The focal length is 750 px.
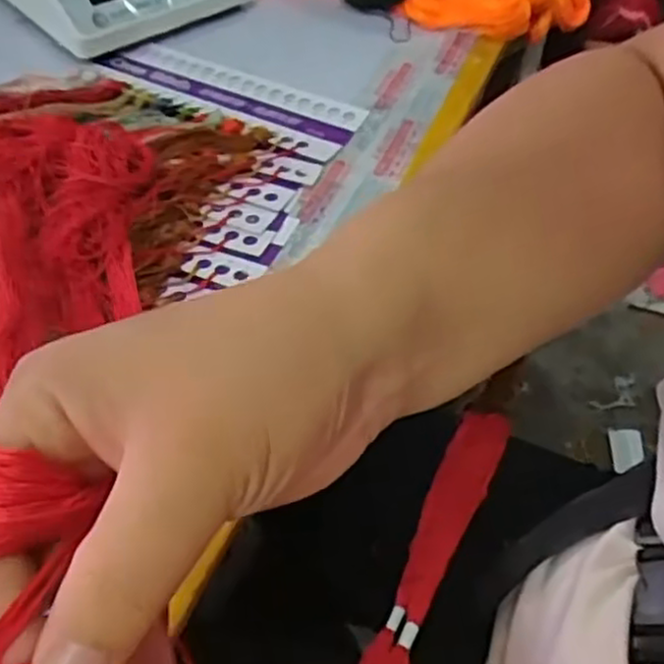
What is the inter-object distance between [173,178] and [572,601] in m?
0.35

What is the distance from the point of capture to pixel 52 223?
0.44 m

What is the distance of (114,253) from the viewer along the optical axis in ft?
1.42

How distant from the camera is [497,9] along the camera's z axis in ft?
2.26

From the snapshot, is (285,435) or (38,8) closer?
(285,435)

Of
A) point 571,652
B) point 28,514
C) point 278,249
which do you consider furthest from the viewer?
point 278,249

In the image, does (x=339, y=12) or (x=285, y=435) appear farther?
(x=339, y=12)

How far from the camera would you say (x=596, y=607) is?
1.115 ft

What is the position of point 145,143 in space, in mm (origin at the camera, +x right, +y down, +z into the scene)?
(-130, -130, 509)

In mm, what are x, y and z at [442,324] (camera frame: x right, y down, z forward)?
(31, -2, 218)

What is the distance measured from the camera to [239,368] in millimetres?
166

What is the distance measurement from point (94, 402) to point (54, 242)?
0.29m

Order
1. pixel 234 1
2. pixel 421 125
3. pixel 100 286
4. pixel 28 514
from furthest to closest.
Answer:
1. pixel 234 1
2. pixel 421 125
3. pixel 100 286
4. pixel 28 514

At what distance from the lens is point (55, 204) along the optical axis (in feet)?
1.47

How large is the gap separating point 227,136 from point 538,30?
36.9 centimetres

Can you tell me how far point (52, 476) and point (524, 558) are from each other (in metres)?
0.28

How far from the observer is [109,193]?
1.508 feet

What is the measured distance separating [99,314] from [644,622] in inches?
12.07

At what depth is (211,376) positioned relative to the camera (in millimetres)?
164

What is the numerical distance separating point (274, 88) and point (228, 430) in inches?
20.23

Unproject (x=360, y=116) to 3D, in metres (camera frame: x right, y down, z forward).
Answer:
(0.022, -0.173, 0.607)

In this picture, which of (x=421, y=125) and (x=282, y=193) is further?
(x=421, y=125)

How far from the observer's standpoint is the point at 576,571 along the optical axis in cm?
36.0
